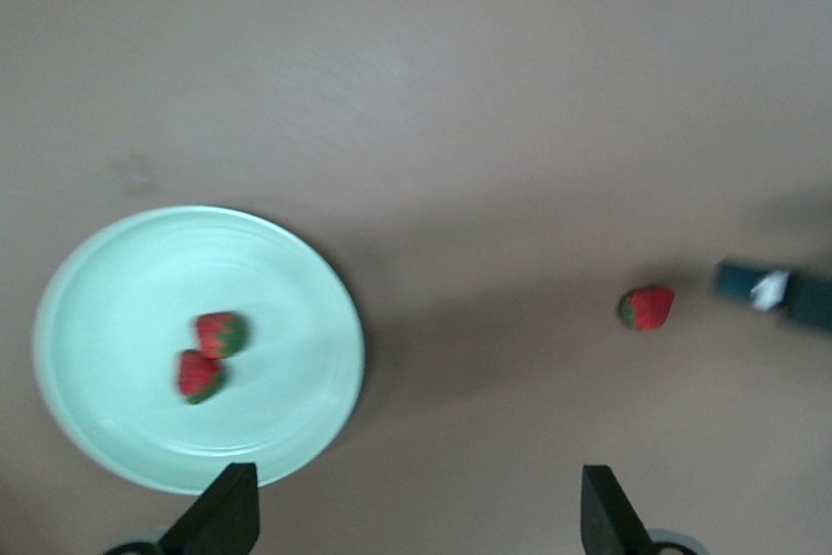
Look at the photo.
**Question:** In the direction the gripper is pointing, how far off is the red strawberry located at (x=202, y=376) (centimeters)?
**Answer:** 19.2

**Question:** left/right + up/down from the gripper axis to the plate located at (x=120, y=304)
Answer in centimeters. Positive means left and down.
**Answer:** 21.1, -2.2

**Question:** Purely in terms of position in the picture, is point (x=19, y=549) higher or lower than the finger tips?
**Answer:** lower

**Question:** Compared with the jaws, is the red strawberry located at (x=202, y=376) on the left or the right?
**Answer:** left

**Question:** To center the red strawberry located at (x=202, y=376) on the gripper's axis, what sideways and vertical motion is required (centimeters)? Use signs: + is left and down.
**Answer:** 15.7, 2.5

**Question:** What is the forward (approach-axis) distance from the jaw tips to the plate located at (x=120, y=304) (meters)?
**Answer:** 0.196

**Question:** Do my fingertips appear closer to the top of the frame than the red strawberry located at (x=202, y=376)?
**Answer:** no

